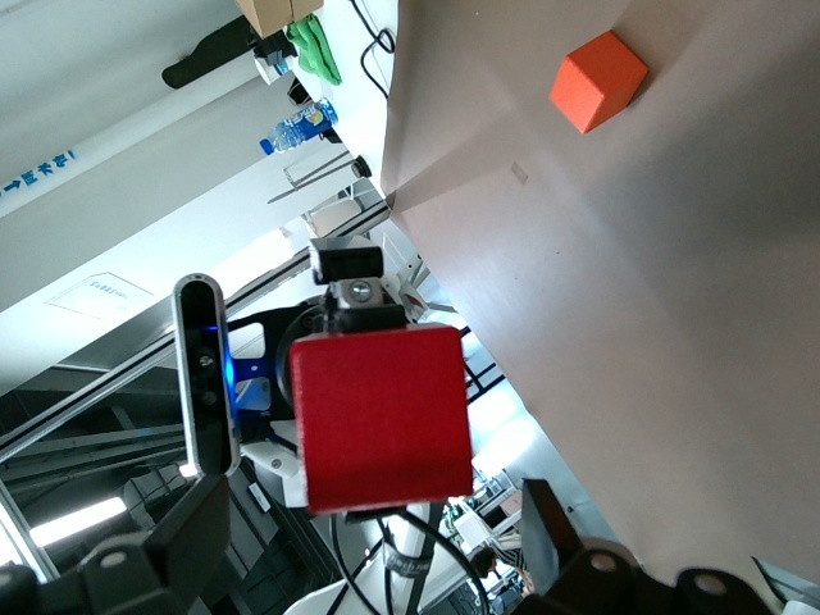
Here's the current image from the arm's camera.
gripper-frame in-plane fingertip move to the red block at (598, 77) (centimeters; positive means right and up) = 16.2, 21.8
